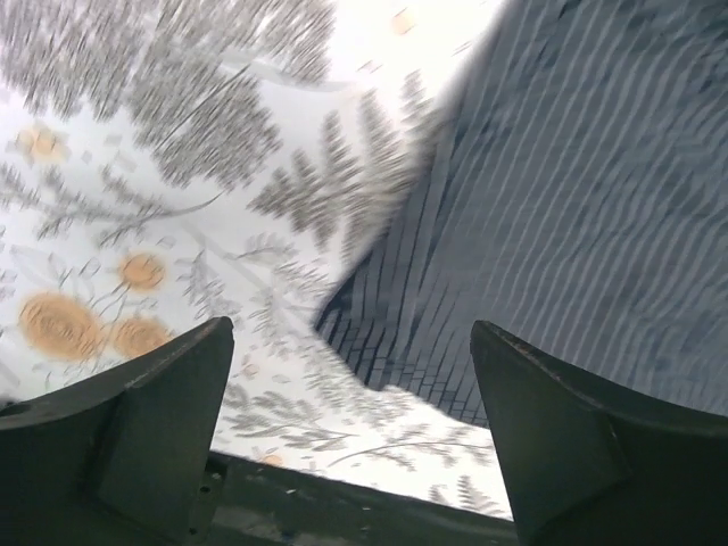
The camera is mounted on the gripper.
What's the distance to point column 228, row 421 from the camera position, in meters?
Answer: The distance between the lens and point column 228, row 421 is 0.252 meters.
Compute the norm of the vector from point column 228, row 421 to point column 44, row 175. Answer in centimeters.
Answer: A straight line from point column 228, row 421 to point column 44, row 175 would be 15.3 centimeters long.
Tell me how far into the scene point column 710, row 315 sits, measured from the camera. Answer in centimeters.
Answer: The depth of point column 710, row 315 is 23.1 centimeters.
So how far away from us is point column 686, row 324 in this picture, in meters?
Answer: Measured from the camera, point column 686, row 324 is 0.233 meters away.
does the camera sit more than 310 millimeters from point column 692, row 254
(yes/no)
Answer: no
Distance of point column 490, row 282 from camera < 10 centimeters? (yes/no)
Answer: no
